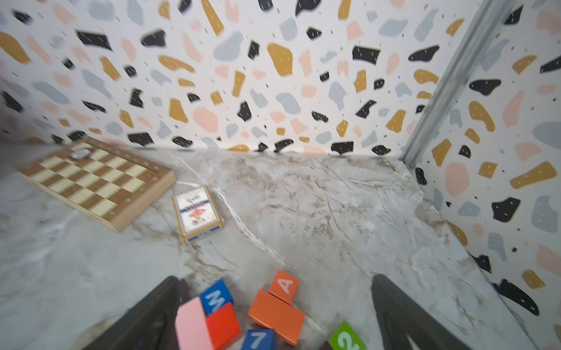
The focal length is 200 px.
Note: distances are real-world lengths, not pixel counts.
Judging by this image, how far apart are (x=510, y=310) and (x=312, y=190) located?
296mm

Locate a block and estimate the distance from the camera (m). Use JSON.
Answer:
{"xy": [284, 286], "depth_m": 0.245}

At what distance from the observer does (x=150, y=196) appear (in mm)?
336

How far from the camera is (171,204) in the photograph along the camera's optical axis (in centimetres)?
34.6

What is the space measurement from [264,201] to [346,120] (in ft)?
0.85

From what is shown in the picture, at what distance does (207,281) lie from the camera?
0.26m

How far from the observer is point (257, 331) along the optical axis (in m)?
0.21

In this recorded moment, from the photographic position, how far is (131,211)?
0.31 metres

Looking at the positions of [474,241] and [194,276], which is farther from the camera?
[474,241]

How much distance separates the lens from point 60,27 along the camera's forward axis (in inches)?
13.57

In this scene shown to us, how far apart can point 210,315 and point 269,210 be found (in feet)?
0.56

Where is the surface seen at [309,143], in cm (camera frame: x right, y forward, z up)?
(8.2, 48.8, 7.0)

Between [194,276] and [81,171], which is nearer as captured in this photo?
[194,276]

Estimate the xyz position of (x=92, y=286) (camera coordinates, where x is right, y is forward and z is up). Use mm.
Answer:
(-233, 250, -133)

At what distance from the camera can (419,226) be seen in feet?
1.10

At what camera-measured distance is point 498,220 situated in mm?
315

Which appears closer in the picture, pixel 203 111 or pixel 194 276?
pixel 194 276

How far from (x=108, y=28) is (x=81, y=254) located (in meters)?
0.35

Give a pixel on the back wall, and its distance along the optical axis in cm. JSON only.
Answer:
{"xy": [273, 75], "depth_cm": 39.5}
